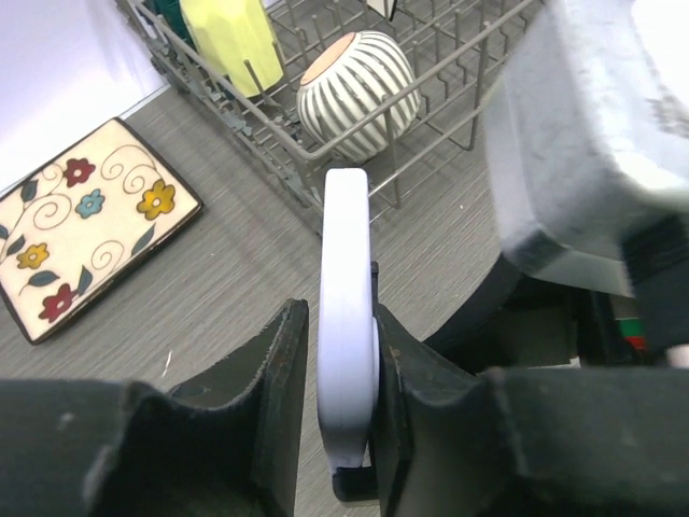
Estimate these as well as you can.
Of pixel x=673, y=343 and pixel x=179, y=199, which is a longer way from the camera? Reply in plain English.
Answer: Between pixel x=673, y=343 and pixel x=179, y=199, the greater distance from the camera belongs to pixel x=179, y=199.
how far away is pixel x=311, y=355 from pixel x=673, y=343
In mm, please. Reply in plain English.
Answer: Going straight from pixel x=673, y=343 to pixel x=311, y=355 covers 326 millimeters.
Say how far pixel x=108, y=223 is from pixel x=287, y=410. In mm, please. Reply in plain English.
Answer: As the crow flies, pixel x=108, y=223 to pixel x=287, y=410 is 445 millimeters.
Which is farther out, pixel x=343, y=343 or pixel x=16, y=409? Reply in plain English.
Answer: Comparing pixel x=343, y=343 with pixel x=16, y=409, the object at greater depth is pixel x=343, y=343.
Which is further off, pixel x=311, y=355 or pixel x=287, y=410? Reply in plain English.
Answer: Between pixel x=311, y=355 and pixel x=287, y=410, the greater distance from the camera belongs to pixel x=311, y=355.
Please tell me the depth of pixel x=108, y=223 as seen from the camera. In mm, please. Reply in plain English.
Answer: The camera is separated from pixel x=108, y=223 by 455 millimeters.
Estimate the distance that separates pixel x=343, y=343 and pixel x=16, y=409. In mm, please. Reply in plain English.
Answer: The real-world distance between pixel x=343, y=343 and pixel x=16, y=409 is approximately 67 millimeters.
